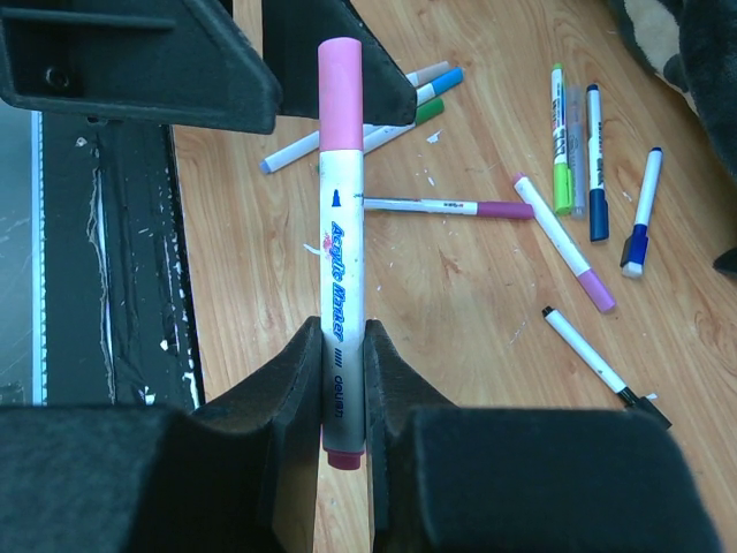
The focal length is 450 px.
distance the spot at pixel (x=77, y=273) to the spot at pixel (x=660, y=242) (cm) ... 47
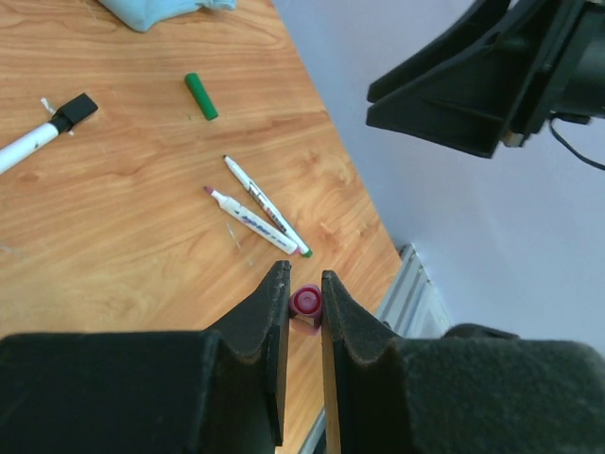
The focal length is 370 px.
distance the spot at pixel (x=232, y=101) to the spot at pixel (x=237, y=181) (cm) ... 9
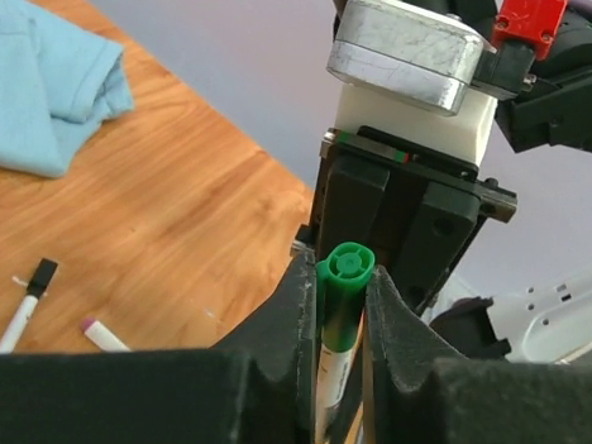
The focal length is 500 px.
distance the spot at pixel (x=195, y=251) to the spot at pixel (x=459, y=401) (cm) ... 48
